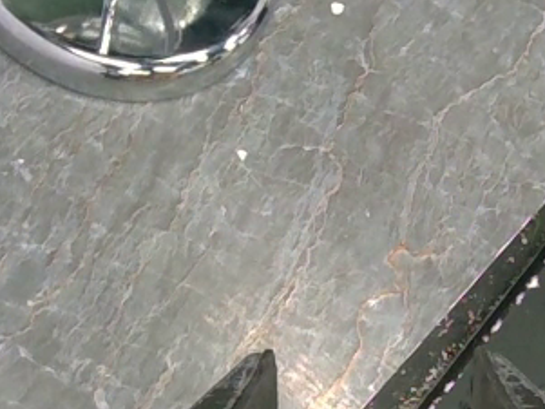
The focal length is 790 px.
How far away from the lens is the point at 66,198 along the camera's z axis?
1.151 ft

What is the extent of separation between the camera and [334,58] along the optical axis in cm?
40.4

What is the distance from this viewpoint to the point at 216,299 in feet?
1.16

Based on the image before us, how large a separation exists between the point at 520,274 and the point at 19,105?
0.823 feet

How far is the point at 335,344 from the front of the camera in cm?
36.1

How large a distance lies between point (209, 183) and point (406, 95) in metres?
0.12

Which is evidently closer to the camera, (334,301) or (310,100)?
(334,301)

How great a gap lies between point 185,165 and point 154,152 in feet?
0.05

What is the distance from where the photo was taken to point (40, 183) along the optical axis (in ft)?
1.15

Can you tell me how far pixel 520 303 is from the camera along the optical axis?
1.277 feet

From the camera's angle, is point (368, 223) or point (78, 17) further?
point (368, 223)

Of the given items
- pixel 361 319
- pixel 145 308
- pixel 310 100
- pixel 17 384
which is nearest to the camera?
pixel 17 384

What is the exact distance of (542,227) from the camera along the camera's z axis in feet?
1.34

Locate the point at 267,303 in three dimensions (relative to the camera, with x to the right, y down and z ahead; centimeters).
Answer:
(-0.2, 4.5, 35.8)

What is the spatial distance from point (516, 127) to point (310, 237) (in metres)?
0.14

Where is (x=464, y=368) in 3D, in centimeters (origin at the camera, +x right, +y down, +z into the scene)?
(9.4, 8.0, 37.2)

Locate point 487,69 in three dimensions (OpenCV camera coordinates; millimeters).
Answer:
(119, -74, 427)

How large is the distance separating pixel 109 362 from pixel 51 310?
1.25 inches

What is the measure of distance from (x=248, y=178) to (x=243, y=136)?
0.067 ft

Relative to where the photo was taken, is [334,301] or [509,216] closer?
[334,301]

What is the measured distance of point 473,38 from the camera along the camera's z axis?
1.413ft

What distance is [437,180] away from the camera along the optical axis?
0.40 metres

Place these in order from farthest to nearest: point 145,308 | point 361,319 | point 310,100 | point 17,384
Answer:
point 310,100 > point 361,319 > point 145,308 > point 17,384
